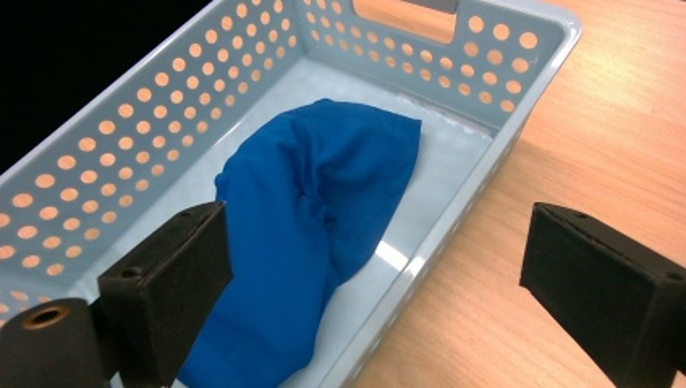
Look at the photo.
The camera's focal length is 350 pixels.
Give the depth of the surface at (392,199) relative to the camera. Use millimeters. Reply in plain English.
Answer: The z-distance from the camera to the surface at (392,199) is 227 millimeters.
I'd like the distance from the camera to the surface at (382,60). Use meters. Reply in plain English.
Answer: Measured from the camera, the surface at (382,60) is 0.263 meters away.
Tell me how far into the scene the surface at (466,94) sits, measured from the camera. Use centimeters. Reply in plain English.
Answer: Measured from the camera, the surface at (466,94) is 23.6 centimeters away.
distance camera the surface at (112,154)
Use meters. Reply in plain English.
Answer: Along the camera's viewing axis, the surface at (112,154) is 0.223 meters out.
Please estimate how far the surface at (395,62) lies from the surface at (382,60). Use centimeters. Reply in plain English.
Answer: From the surface at (395,62) to the surface at (382,60) it is 1.2 centimeters.
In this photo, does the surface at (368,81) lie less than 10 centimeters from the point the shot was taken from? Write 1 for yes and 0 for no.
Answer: 0
